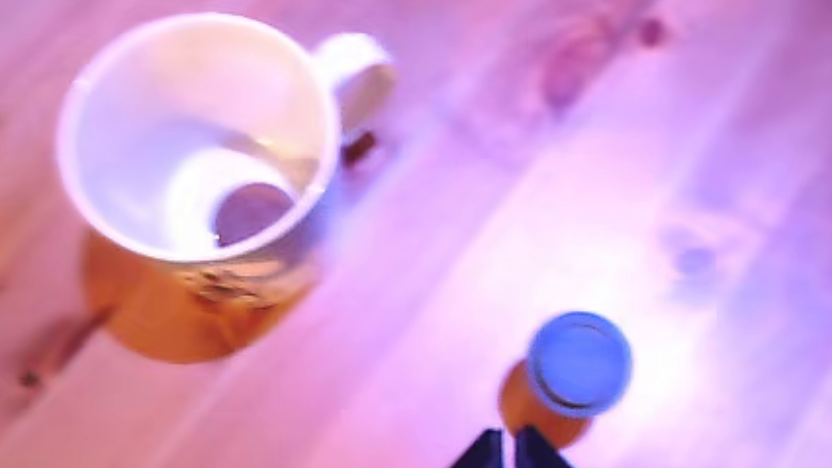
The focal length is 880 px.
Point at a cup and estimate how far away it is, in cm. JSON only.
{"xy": [202, 130], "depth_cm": 33.3}
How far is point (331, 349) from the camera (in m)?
0.334
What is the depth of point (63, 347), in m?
0.330
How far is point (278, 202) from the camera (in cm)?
30.6
